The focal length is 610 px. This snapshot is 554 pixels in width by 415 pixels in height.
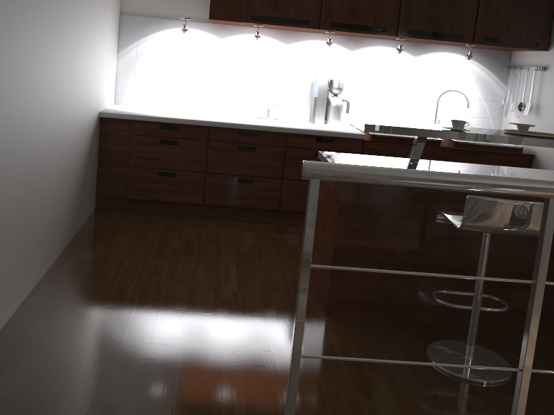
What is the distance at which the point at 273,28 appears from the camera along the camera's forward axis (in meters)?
5.04

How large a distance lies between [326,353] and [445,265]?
0.86 metres

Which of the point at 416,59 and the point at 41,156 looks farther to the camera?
the point at 416,59

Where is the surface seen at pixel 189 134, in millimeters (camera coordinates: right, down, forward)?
(-689, -573, 4728)

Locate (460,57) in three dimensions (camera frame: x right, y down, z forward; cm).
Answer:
(165, -134, 540)

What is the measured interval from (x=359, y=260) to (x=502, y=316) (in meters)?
0.85

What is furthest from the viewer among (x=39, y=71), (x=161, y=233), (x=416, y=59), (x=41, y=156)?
(x=416, y=59)

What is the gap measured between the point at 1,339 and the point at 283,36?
3.48 meters

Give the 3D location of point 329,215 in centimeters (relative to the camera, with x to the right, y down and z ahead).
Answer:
(29, 4, 343)

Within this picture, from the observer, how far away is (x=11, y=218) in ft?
9.13

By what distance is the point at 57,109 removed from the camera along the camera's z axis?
3.35 meters

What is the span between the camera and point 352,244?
10.8 feet

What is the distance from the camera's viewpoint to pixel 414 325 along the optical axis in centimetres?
338

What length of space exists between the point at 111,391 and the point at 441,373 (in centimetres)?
147

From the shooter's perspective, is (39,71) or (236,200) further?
(236,200)

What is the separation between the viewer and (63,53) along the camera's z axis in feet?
11.0

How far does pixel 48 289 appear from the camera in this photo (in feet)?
10.8

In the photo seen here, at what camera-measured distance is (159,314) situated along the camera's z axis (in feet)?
10.4

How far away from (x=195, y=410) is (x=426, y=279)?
1.52 metres

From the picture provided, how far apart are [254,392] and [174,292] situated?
1038mm

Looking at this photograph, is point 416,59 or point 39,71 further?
point 416,59

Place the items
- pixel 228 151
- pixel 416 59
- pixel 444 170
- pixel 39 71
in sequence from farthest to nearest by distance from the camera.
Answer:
pixel 416 59, pixel 228 151, pixel 444 170, pixel 39 71

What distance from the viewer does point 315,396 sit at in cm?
260
